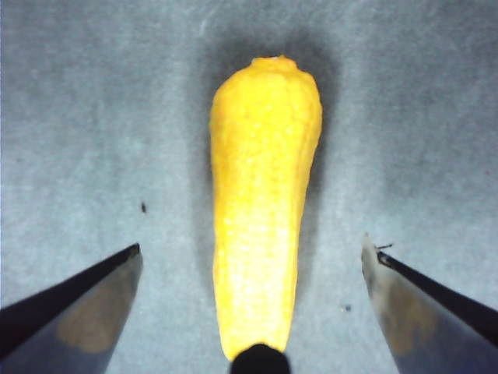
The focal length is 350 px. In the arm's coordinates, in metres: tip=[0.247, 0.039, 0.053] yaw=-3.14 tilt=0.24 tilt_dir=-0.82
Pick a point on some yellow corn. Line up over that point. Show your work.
Yellow corn: pixel (261, 211)
Spot straight below the gripper: (266, 247)
Gap right in the image ≈ -0.002 m
Gap up in the image ≈ 0.015 m
Image right, in the arm's axes = (cos(yaw), sin(yaw)) = (cos(-3.14), sin(-3.14)) = (-1.000, -0.002)
Image up, in the arm's axes = (-sin(yaw), cos(yaw)) = (0.002, -1.000)
Move = gap right × image right + gap up × image up = -0.002 × (-1.000, -0.002) + 0.015 × (0.002, -1.000) = (0.002, -0.015) m
Target = tip + move = (0.247, 0.039) + (0.002, -0.015) = (0.249, 0.024) m
Distance to move = √(0.002² + (-0.015)²) = 0.015 m
Lined up to begin with (within 0.02 m)? 0.015 < 0.02, so yes
